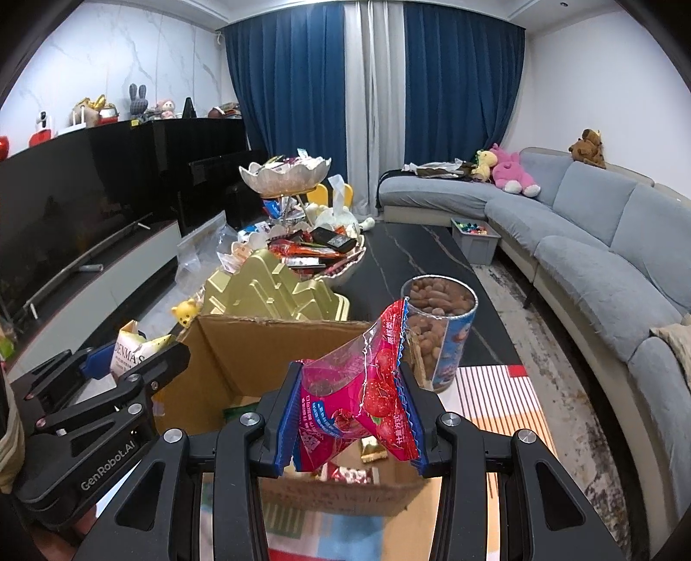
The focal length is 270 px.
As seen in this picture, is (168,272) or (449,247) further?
(168,272)

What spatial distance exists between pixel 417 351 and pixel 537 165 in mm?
2422

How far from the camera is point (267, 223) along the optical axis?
0.746m

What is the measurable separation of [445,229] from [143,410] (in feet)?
3.319

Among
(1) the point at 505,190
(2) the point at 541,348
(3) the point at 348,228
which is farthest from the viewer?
(1) the point at 505,190

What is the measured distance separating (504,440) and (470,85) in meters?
2.865

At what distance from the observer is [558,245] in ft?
2.739

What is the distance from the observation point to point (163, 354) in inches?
4.72

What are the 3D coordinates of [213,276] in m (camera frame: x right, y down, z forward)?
(-0.178, -0.027, 0.318)

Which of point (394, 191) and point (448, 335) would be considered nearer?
point (448, 335)

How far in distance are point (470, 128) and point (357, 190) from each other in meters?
1.306

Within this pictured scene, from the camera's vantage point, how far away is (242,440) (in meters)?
0.062

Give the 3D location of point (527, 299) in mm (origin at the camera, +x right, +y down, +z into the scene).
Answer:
(906, 11, 1137)

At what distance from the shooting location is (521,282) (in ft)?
4.413

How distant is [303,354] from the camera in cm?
27.0

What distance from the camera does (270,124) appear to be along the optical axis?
2099 mm

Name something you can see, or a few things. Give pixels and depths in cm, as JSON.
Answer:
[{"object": "red candy bag", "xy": [363, 389], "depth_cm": 9.3}, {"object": "nut jar", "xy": [445, 328], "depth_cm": 28.2}]

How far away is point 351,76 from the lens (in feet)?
5.926
